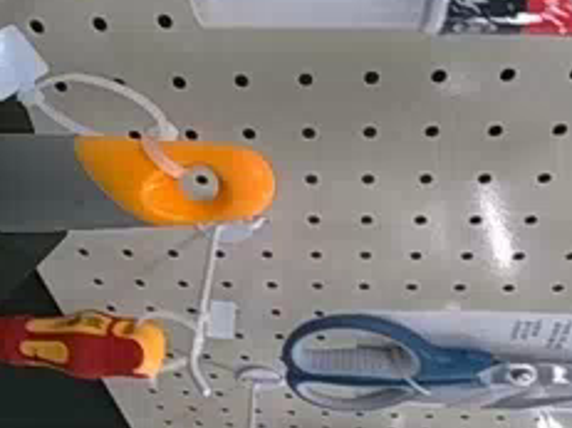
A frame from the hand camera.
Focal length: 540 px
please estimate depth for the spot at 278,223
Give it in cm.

Approximately 30.2 cm.

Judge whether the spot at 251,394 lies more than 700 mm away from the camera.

No.

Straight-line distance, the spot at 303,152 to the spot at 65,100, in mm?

Approximately 117 mm.

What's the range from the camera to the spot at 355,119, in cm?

Approximately 25.1 cm.

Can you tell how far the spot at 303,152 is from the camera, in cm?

Approximately 26.6 cm.

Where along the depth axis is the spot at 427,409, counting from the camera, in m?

Approximately 0.438 m.

